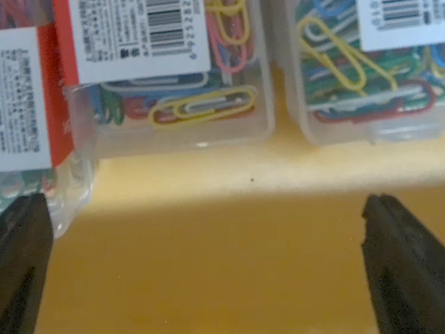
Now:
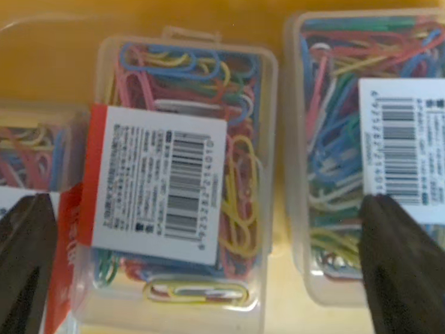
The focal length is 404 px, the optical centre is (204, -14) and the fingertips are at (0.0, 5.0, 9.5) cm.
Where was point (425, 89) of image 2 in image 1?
out of view
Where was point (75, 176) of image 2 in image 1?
[48, 13]
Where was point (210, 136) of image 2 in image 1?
out of view
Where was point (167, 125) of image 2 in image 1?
out of view
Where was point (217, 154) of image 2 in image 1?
out of view
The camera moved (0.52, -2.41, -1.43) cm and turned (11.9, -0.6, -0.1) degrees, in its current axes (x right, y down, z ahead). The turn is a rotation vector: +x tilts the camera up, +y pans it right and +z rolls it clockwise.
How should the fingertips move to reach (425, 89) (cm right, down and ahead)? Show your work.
Same point in image 1: out of view, so can't triangulate
Estimated depth ≈ 10.2 cm
Right of the camera = (x - centre x) · depth / focal length = (425 - 204) · 10.2 / 404 = 5.6 cm
Down from the camera = (y - centre y) · depth / focal length = (89 - (-14)) · 10.2 / 404 = 2.6 cm
From the fingertips = (right, down, depth) - fingertips = (5.6, 2.6, 10.2) - (0.0, 5.0, 9.5) = (5.6, -2.4, 0.7) cm
Between the fingers? no
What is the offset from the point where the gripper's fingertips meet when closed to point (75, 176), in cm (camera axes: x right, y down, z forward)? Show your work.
Same point in image 1: (48, 13)
Lens distortion: small, but non-square pixels can throw off triangulation
Estimated depth ≈ 10.8 cm
Right of the camera ≈ -3.4 cm
Down from the camera ≈ 4.8 cm
From the fingertips = (right, down, depth) - fingertips = (-3.4, 4.8, 10.8) - (0.0, 5.0, 9.5) = (-3.4, -0.2, 1.3) cm
Between the fingers? maybe
